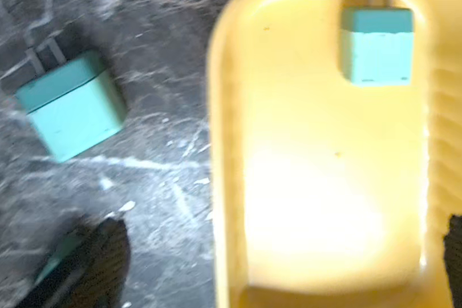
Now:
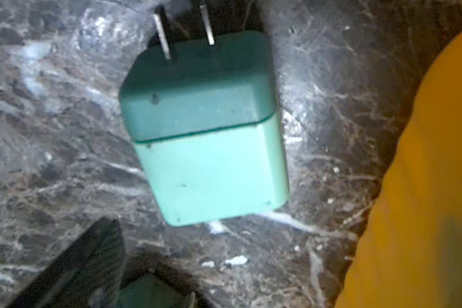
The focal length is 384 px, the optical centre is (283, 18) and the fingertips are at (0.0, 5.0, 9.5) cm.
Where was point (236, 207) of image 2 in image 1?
[92, 138]
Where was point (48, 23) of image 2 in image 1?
out of view
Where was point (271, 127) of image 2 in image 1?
[92, 84]
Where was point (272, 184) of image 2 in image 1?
[107, 117]
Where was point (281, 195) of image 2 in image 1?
[115, 123]
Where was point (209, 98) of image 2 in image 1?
[56, 76]
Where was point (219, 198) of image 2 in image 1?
[80, 134]
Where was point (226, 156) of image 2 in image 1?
[77, 106]
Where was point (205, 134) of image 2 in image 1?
[63, 96]
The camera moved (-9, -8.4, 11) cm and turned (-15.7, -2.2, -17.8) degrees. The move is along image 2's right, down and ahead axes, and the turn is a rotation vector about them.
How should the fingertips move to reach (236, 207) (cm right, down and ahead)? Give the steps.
In image 1: (92, 138)
Lens distortion: small
With the camera's turn undone = (92, 138) rotated by (15.7, 2.2, 17.8) degrees = (104, -29)
Disparity in y = -29 - 207 = -236 px
Pixels from centre = -29 - 18 = -47 px
Depth = (focal length * move down - pixels from centre * move ahead) / disparity = (384 * (-8.4) - (-47) * 11) / (-236) = (-3225.6 - (-517)) / (-236) = -2708.6 / (-236) = 11.5 cm
Right of the camera: about -1.4 cm
Down from the camera: about 5.3 cm
Offset = (right, down, depth) - fingertips = (-1.4, 5.3, 11.5) - (0.0, 5.0, 9.5) = (-1.4, 0.3, 2.0) cm
Would closing now pinch that exact spot? no
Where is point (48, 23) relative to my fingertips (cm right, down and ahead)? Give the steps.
In image 1: out of view, so can't triangulate
Depth by eye: about 11.8 cm
Right of the camera = (x - centre x) * depth / focal length = (48 - 283) * 11.8 / 384 = -7.2 cm
Down from the camera = (y - centre y) * depth / focal length = (23 - 18) * 11.8 / 384 = 0.2 cm
Offset = (right, down, depth) - fingertips = (-7.2, 0.2, 11.8) - (0.0, 5.0, 9.5) = (-7.2, -4.8, 2.3) cm
Would closing now pinch that exact spot? no
